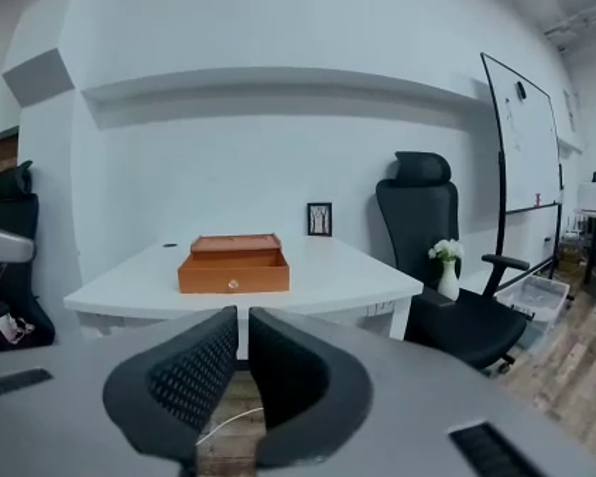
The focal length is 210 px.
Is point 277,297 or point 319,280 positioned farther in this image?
point 319,280

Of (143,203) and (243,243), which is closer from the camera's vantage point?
(243,243)

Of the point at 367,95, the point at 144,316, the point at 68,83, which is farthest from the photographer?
the point at 367,95

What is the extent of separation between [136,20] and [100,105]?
474 millimetres

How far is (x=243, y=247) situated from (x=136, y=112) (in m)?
0.88

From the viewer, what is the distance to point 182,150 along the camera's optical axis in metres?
0.82

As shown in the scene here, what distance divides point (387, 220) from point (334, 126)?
533 millimetres

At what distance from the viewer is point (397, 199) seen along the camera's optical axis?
1061 mm

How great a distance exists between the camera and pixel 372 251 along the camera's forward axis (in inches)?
47.60

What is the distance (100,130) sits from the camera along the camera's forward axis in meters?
0.67

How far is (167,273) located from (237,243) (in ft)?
0.75

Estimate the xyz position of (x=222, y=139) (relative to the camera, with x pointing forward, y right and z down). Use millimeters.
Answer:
(863, -336, -459)

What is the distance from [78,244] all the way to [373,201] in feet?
4.78

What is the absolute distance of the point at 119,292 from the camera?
15.43 inches

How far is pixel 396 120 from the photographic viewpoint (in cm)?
108.7

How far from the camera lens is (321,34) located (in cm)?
72.8

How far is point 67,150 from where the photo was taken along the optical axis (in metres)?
0.51

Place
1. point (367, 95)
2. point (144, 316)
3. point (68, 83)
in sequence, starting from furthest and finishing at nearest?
point (367, 95), point (68, 83), point (144, 316)

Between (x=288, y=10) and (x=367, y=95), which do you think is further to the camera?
(x=367, y=95)

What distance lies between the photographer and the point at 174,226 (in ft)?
2.94

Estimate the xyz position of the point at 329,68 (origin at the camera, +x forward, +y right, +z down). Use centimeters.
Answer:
(77.2, 18.1, -72.7)

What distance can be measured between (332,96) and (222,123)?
1.915 ft

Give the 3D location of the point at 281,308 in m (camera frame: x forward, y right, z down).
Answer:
(0.434, -0.029, 0.142)
